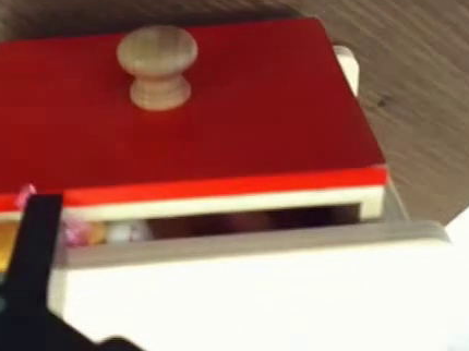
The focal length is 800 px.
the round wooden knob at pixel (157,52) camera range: 0.23 m.
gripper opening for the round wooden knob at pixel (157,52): 0.02 m.
